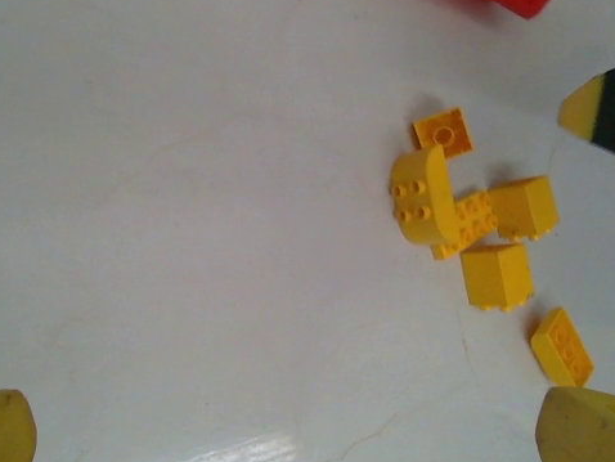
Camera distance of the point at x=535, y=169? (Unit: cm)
43.5
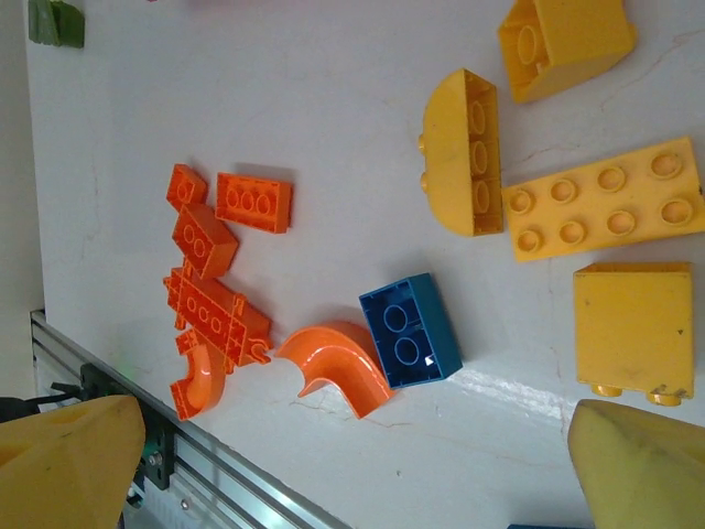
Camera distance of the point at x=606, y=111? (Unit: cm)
16.0
